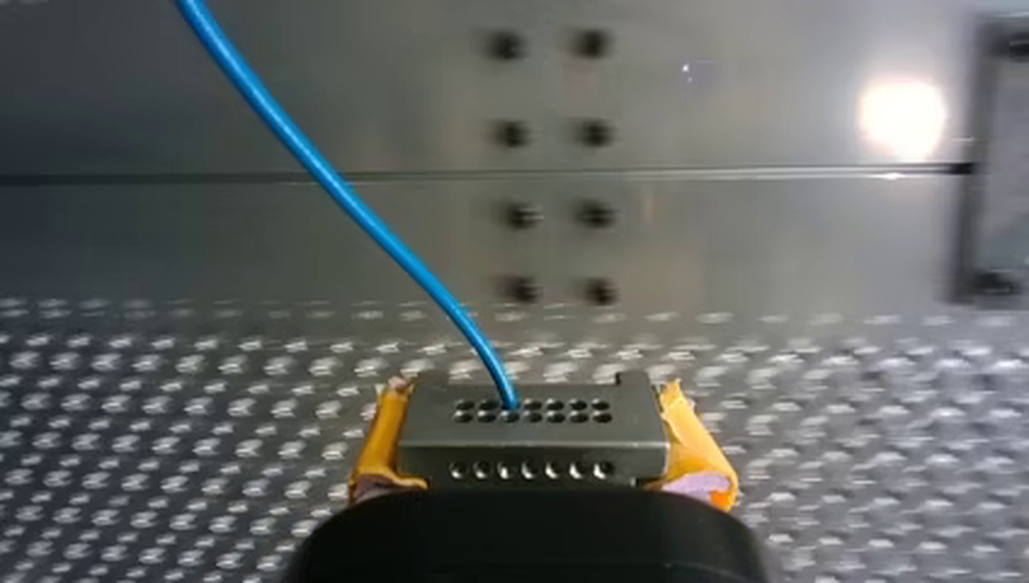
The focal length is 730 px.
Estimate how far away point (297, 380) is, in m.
0.314
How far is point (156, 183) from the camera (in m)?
0.294
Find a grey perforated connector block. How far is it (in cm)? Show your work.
Location: (581, 436)
Edge pixels: (403, 431), (663, 428)
Span in pixels = sqrt((663 - 403)^2 + (431 - 428)^2) = 260 px
Actual span: about 4.0 cm
Depth = focal length * actual span / span in pixels = 730 * 4.0 / 260 = 11.2 cm
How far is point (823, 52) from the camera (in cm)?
25.0
